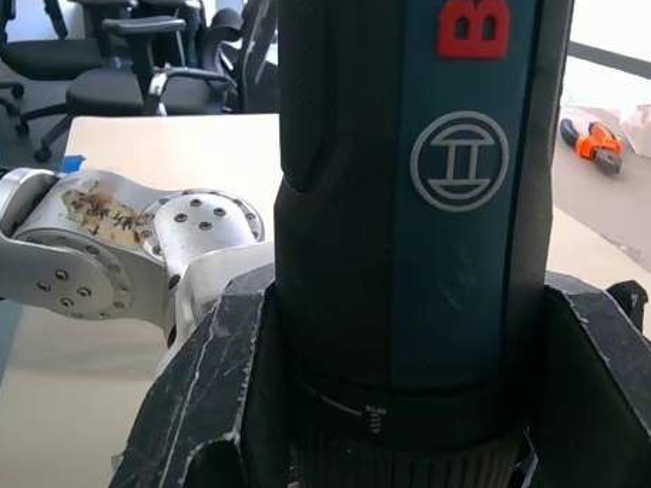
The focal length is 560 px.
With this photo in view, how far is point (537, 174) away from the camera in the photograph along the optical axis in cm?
6.5

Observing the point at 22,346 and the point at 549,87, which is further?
the point at 22,346

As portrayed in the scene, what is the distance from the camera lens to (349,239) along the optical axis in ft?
0.220

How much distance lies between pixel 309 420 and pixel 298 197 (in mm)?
33

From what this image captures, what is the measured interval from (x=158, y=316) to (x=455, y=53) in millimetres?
221

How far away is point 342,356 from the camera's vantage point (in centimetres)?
7.3

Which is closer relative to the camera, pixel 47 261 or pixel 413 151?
pixel 413 151

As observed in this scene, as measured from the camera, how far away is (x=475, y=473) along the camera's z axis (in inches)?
3.09

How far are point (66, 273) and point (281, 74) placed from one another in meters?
0.206

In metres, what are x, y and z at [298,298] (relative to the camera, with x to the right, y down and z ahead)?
(-0.003, 0.007, 0.075)

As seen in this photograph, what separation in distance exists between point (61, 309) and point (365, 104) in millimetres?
233

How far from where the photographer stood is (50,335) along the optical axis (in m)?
0.299

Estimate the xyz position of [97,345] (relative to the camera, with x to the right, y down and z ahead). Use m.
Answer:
(-0.116, 0.051, 0.295)

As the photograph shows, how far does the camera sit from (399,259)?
0.066 metres

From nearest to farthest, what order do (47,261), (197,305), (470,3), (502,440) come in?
1. (470,3)
2. (502,440)
3. (197,305)
4. (47,261)

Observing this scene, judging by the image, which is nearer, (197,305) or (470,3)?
(470,3)

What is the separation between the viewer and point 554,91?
6.2 centimetres

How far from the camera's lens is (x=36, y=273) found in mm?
244

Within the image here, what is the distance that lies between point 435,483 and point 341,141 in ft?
0.160

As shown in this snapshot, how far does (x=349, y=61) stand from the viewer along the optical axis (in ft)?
0.200

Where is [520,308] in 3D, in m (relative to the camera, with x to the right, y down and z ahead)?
(0.026, 0.008, 0.072)

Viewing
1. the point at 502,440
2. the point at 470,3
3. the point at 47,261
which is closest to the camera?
the point at 470,3

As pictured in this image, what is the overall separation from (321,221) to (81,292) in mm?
209
